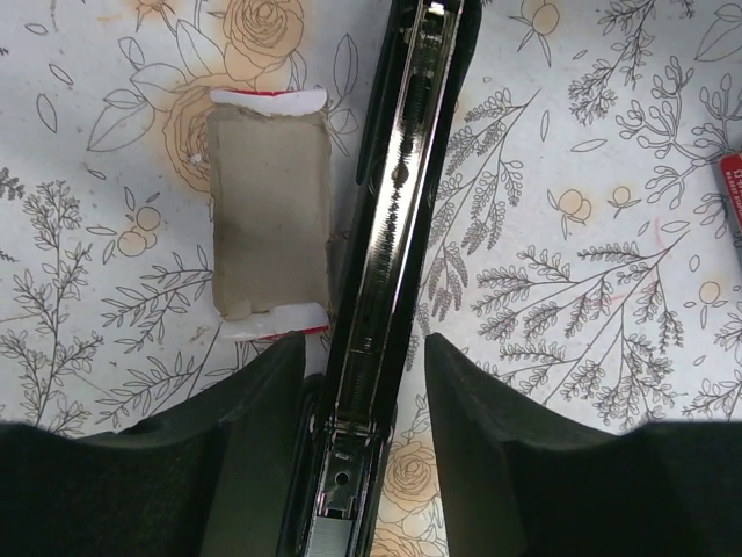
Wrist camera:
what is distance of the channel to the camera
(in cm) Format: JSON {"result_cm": 13.7}
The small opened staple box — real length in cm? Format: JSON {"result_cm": 8.1}
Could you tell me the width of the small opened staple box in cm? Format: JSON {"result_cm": 4.1}
